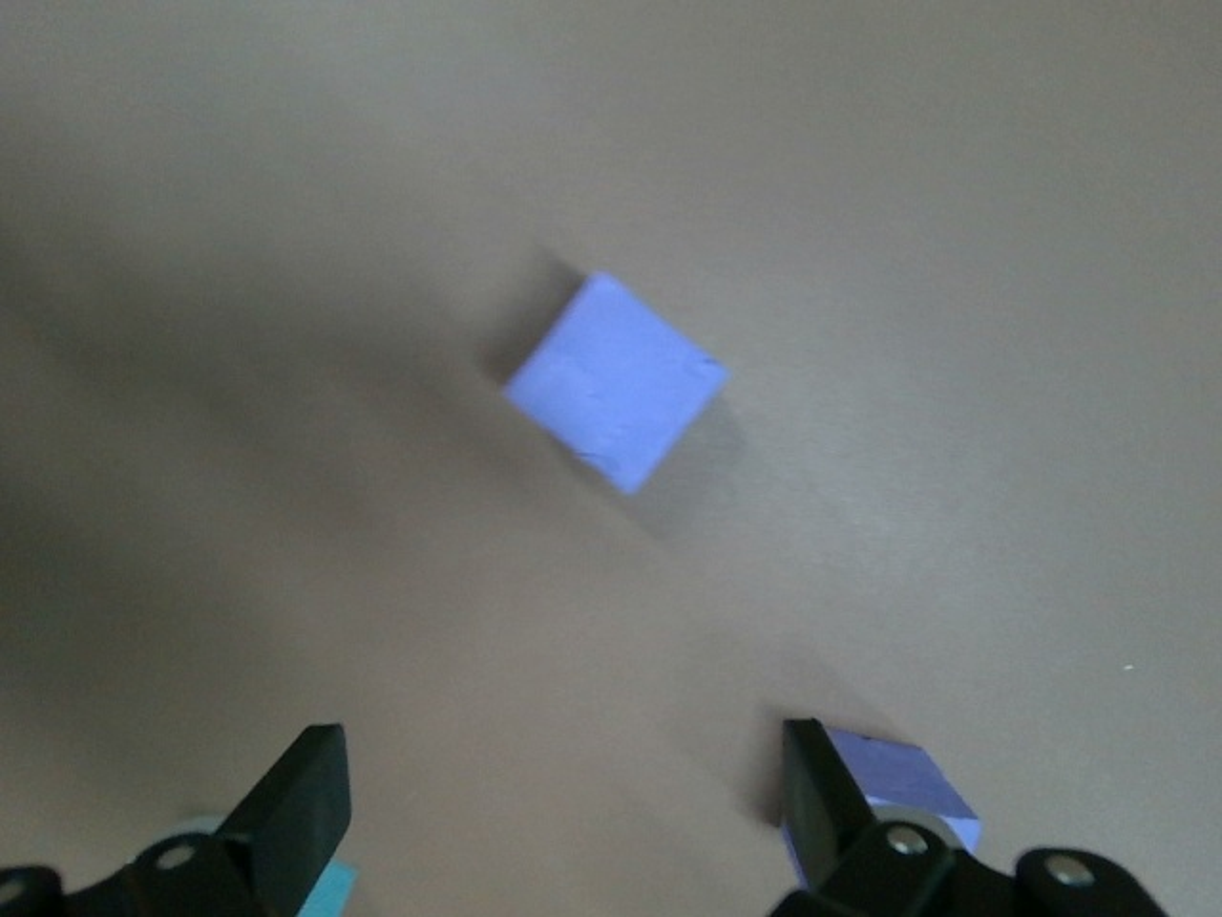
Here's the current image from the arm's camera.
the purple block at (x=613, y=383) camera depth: 0.277 metres
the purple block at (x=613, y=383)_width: 0.062 metres
